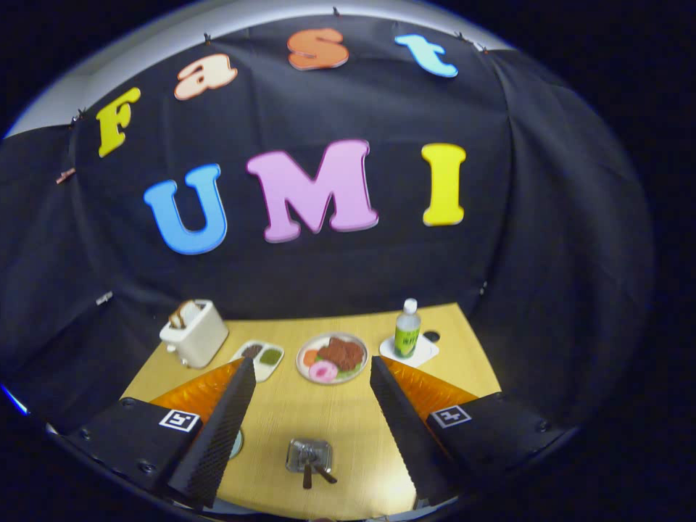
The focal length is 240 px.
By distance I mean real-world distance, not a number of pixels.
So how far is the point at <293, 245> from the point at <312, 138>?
39.5 centimetres
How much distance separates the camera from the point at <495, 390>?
43.3 centimetres
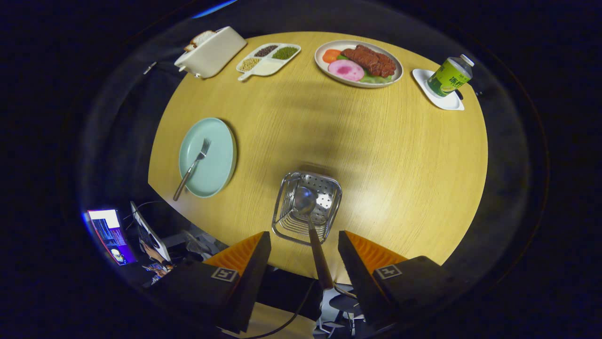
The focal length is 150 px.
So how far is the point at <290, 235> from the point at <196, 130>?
37.6 centimetres
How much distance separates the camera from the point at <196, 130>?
31.2 centimetres
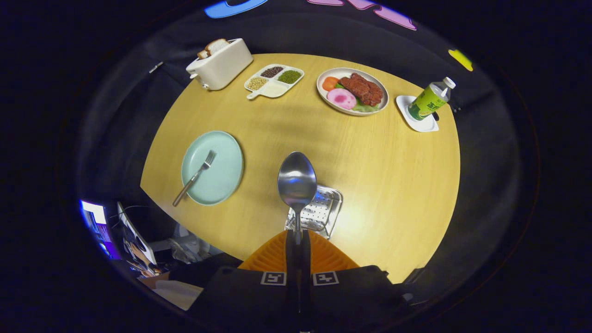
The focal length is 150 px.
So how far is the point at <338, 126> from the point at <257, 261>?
34.5 centimetres
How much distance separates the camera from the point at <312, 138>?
34.4 centimetres
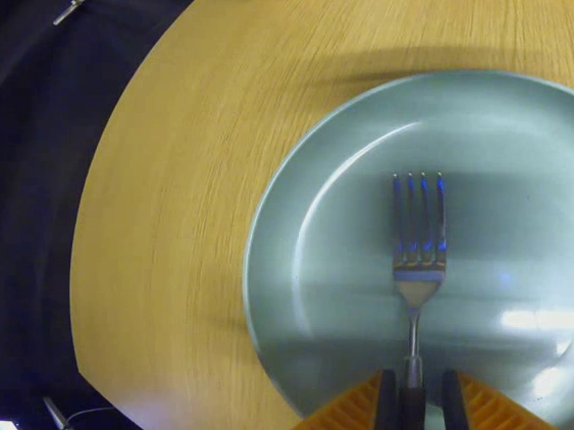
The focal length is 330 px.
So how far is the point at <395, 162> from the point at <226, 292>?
14.1 centimetres
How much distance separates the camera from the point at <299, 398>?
14.2 centimetres
